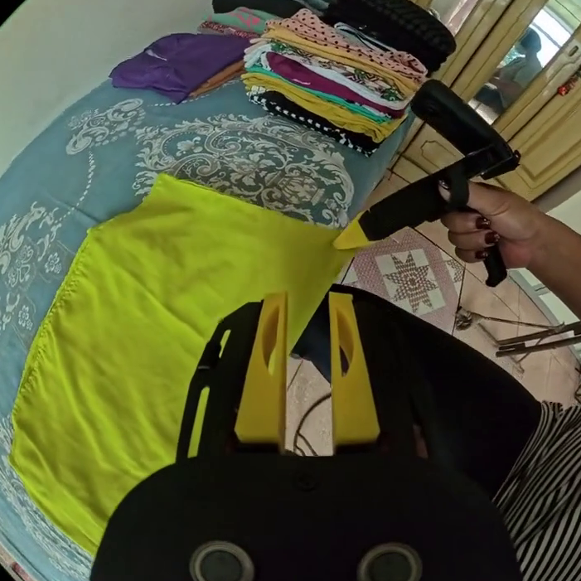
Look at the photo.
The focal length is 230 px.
As for pixel 144,469 and pixel 210,112, the farther away is pixel 210,112.
As for pixel 144,384 and pixel 403,163, the farther away is pixel 403,163.
As for pixel 320,220 and pixel 138,425, the farther away is pixel 320,220.
Pixel 144,286 has a depth from the camera of 44.5 centimetres.
